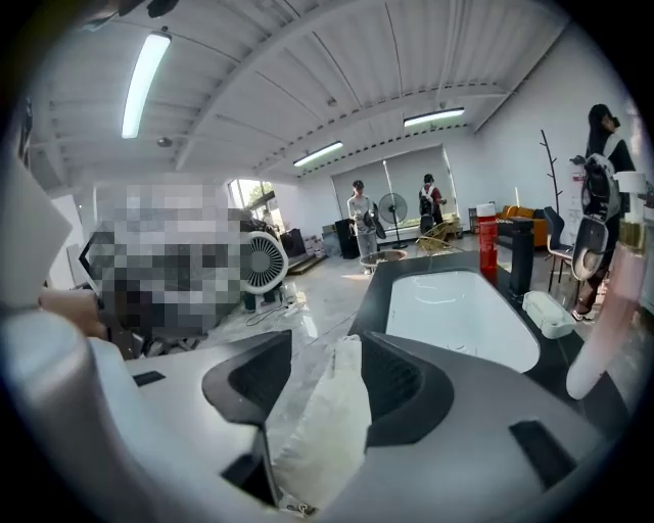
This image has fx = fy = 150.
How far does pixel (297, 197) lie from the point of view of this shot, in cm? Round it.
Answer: Roughly 518 cm
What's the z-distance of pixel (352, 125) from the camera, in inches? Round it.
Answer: Roughly 91 in
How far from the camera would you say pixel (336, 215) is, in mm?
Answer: Roughly 4911 mm
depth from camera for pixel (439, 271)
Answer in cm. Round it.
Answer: Roughly 51 cm
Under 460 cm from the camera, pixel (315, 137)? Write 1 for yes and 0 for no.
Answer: 1
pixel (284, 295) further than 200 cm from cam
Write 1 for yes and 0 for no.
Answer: 1
